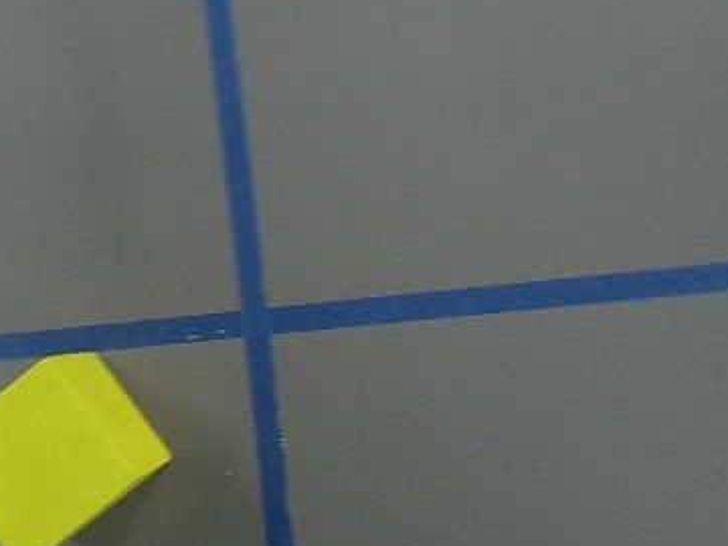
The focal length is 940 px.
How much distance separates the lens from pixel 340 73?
0.348m

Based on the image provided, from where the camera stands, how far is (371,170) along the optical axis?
1.137ft

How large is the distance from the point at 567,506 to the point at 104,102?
22.4cm

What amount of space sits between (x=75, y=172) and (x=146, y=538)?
0.456ft

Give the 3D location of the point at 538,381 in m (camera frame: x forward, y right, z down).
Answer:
(0.343, 0.062, 0.038)

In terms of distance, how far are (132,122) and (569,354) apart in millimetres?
182

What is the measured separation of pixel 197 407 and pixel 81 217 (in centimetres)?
8.4

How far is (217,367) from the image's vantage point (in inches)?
13.56

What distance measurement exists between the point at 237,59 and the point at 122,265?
8.9 centimetres

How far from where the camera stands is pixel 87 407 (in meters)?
0.297

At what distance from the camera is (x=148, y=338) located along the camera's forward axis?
1.131 feet

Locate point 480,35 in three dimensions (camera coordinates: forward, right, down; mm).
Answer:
(348, 43, -88)

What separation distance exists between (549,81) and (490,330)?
0.093m

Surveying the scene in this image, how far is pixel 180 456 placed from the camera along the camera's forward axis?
0.343 meters

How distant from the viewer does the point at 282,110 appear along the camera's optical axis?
34.8 cm

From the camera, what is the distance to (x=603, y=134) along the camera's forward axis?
0.346m

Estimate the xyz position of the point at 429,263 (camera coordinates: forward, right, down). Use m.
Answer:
(0.345, 0.024, -0.003)

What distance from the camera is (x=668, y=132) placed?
1.134 ft
